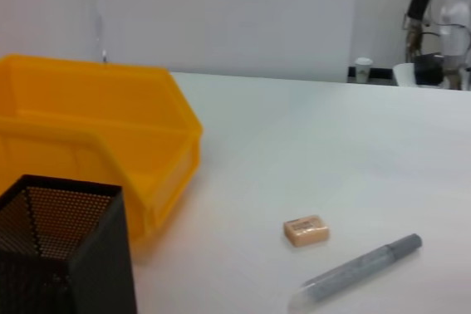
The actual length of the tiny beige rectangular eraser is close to 0.036 m.
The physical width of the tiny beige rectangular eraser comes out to 0.023 m.
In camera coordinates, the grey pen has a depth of 0.389 m.
